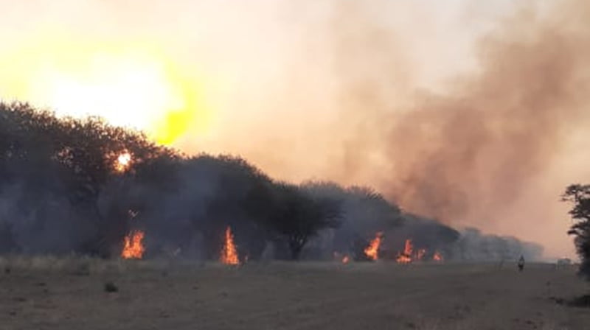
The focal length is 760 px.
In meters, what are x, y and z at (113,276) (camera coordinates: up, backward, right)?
(-5.26, -35.75, -8.55)

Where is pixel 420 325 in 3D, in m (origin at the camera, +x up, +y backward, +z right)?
(-4.73, -22.31, 3.67)

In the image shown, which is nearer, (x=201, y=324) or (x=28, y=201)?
(x=201, y=324)

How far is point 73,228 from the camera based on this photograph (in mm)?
64250

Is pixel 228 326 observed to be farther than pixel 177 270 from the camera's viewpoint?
No

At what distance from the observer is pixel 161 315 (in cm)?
2259

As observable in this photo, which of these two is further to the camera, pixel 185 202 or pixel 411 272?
pixel 185 202

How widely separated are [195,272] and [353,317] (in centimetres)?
1995

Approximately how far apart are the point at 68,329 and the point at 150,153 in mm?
49037

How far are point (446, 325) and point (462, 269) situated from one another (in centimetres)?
5093

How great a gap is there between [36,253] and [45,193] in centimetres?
497

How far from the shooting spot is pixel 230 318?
2283cm

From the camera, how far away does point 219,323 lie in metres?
21.3

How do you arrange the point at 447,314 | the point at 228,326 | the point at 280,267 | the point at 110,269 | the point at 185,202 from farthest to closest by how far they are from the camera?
the point at 185,202, the point at 280,267, the point at 110,269, the point at 447,314, the point at 228,326

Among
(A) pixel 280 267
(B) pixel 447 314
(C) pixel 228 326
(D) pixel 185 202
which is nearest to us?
(C) pixel 228 326

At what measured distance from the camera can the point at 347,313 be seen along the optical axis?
1016 inches

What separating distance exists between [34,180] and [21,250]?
20.2 feet

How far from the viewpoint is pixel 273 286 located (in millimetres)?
37250

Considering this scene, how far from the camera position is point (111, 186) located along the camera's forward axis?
65125 mm

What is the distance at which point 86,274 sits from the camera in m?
35.8

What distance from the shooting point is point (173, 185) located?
7025cm

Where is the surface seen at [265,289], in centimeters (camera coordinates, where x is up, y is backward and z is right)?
(-577, -3506, -134)

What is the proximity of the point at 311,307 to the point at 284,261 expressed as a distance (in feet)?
131
